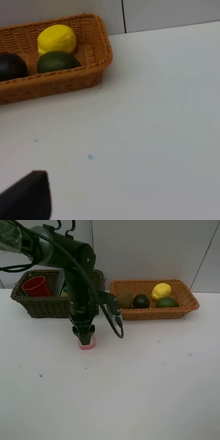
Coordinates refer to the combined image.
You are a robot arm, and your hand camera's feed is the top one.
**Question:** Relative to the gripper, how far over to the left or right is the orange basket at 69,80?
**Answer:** left: 0.14 m

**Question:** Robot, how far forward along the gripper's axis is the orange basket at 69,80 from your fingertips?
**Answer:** 0.37 m

